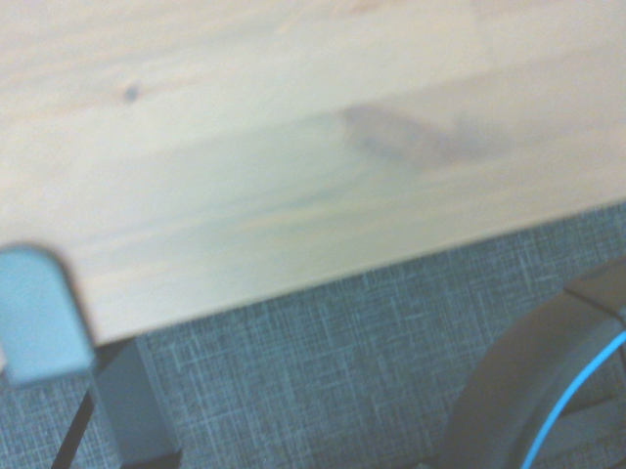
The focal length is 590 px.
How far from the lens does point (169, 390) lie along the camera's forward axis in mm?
1031

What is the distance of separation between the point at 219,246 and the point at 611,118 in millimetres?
218

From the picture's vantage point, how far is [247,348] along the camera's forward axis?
1045mm

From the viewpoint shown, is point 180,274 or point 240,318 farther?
point 240,318

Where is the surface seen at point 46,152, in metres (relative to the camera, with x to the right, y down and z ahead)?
(-0.134, -0.038, 0.299)

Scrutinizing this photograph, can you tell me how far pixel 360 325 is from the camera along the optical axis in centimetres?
106.7

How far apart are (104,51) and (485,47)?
0.637 feet

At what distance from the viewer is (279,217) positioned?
0.997 feet

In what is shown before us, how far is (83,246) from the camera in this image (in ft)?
0.981

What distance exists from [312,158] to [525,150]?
0.113 meters

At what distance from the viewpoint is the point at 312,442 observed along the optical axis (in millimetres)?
1056

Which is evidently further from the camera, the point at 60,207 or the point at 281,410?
the point at 281,410

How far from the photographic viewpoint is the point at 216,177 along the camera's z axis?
30.2 centimetres

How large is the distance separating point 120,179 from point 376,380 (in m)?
0.852

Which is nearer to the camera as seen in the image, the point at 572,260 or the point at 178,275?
the point at 178,275

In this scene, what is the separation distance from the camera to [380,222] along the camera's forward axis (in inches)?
12.14

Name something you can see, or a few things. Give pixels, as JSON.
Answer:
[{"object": "headband", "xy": [533, 391]}]

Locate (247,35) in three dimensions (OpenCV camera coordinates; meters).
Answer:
(-0.034, -0.099, 0.303)
